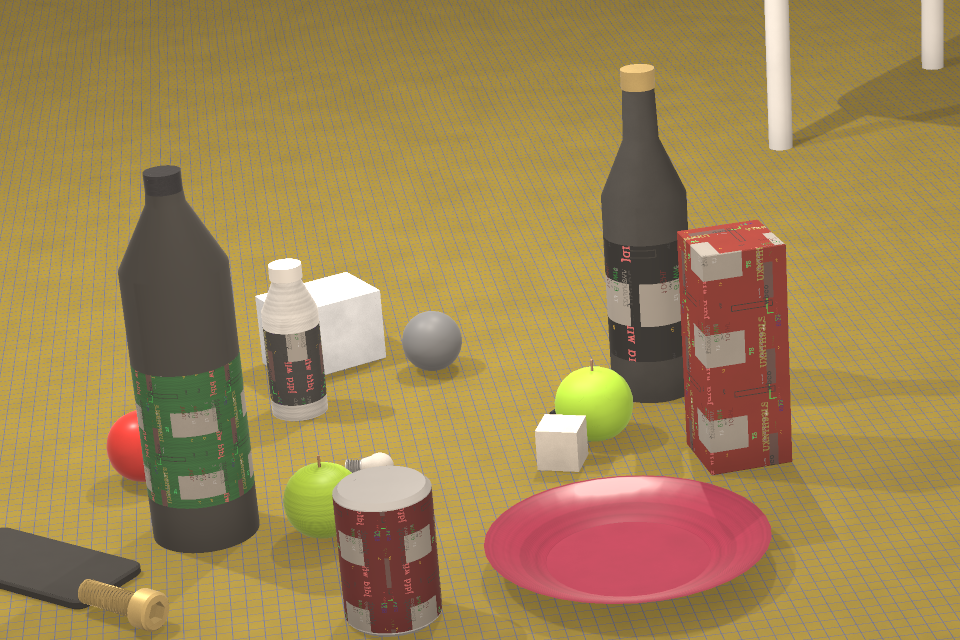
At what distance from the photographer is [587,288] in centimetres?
246.5

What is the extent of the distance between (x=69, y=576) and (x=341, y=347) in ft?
1.516

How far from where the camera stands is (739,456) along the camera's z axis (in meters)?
2.024

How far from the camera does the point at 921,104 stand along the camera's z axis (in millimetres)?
2986

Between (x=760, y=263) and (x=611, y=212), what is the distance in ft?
0.660

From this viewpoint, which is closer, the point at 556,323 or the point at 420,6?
the point at 556,323

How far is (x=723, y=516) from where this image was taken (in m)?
1.919

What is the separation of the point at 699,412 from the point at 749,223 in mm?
164

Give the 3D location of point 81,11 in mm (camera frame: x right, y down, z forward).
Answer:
(-626, -485, 3795)

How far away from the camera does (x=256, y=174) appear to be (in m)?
2.917

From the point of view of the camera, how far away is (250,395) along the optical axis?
2.264 meters

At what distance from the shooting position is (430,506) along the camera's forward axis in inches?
70.41

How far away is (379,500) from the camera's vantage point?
5.798 feet

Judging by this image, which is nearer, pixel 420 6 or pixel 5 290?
pixel 5 290

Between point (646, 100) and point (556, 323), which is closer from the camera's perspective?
point (646, 100)

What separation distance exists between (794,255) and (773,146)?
0.371 m

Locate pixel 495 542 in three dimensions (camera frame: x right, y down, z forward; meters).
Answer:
(0.012, 0.174, 1.890)
